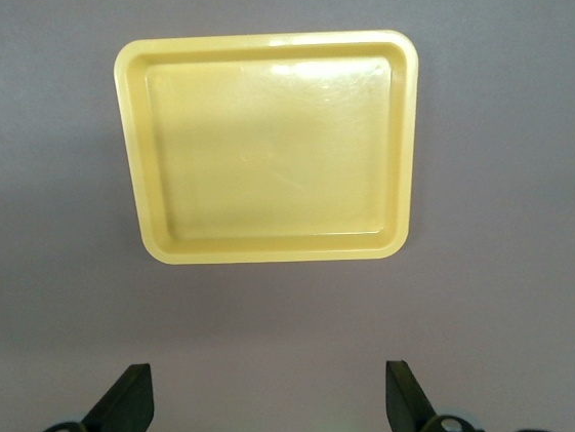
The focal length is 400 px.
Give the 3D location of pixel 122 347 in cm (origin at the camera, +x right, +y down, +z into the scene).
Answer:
(-24.5, 19.5, 58.6)

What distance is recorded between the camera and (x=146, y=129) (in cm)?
47.2

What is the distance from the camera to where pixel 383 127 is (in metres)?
0.472

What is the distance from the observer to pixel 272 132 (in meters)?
0.479

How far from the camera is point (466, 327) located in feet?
1.812

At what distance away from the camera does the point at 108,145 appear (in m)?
0.491

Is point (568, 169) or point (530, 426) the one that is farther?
point (530, 426)

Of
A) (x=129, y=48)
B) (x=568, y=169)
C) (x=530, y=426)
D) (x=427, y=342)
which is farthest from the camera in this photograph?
(x=530, y=426)

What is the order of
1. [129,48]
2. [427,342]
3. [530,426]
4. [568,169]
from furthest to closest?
[530,426]
[427,342]
[568,169]
[129,48]

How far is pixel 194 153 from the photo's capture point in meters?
0.491

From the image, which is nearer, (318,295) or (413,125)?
(413,125)

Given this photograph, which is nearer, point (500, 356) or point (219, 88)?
point (219, 88)

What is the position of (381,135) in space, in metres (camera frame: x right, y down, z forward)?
(0.113, -0.096, 0.475)

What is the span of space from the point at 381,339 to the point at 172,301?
302 mm

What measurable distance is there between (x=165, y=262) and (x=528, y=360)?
1.756 ft

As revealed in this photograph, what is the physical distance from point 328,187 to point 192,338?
0.973 ft

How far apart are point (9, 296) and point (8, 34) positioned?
1.139 ft

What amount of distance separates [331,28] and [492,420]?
2.023ft

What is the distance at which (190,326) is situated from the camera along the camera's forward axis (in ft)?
1.871

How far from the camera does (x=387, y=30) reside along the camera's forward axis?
41.9 cm

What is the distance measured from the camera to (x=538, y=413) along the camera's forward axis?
59.7 centimetres

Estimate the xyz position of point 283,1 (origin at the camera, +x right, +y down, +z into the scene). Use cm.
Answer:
(-0.4, -23.2, 43.2)

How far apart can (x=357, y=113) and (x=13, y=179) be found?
0.440 m
